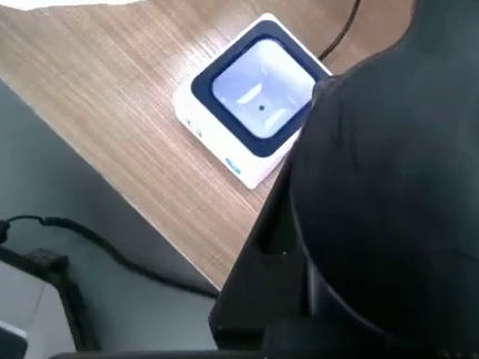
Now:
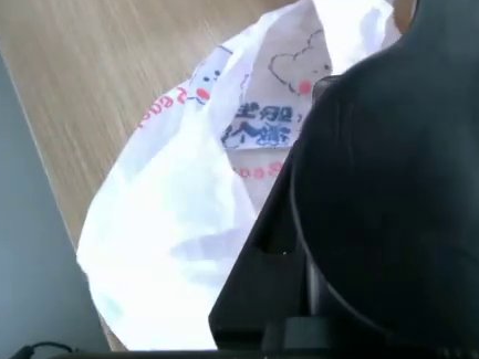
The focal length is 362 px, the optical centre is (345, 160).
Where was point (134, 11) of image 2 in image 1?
out of view
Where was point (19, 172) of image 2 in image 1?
out of view
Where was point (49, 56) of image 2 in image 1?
out of view
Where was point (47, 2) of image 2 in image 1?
out of view
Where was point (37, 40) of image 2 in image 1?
out of view
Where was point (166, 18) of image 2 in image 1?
out of view
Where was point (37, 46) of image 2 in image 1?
out of view
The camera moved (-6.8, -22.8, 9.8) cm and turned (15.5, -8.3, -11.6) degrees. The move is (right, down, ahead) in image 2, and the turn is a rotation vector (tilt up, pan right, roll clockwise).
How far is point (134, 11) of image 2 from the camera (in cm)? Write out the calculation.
Match in image 1: out of view, so can't triangulate
Depth ≈ 35.8 cm
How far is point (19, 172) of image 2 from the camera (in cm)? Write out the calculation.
Match in image 1: out of view, so can't triangulate
Depth ≈ 87.0 cm
